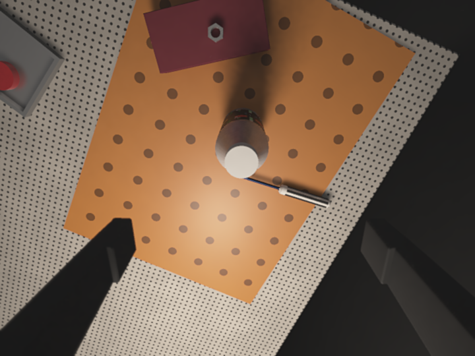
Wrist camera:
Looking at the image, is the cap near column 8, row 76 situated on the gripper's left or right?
left

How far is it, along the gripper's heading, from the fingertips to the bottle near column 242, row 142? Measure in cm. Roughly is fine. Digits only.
16

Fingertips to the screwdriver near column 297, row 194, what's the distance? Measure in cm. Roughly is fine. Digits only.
31

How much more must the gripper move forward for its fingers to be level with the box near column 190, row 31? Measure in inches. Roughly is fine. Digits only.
10

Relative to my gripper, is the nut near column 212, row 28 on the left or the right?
left

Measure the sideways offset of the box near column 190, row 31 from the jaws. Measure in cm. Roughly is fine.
6 left

